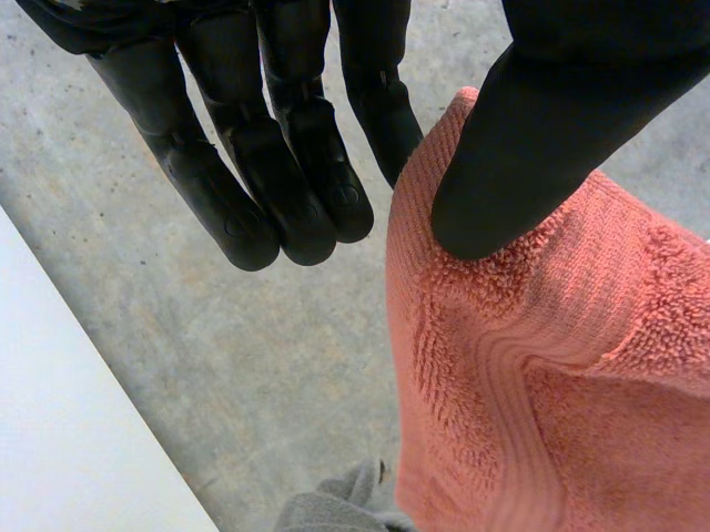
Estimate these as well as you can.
Question: Under 200 cm from the camera, point (7,211)?
Answer: Yes

Question: what's the real distance point (274,305) to point (72,151)
Answer in cm.
Answer: 37.5 cm

Question: i need the depth for point (140,470)
Answer in cm.
Answer: 57.2 cm

Question: point (274,305) further than 100 cm from cam
Answer: No

Question: How much distance separates the camera from point (72,151), in cm?
Answer: 63.8 cm

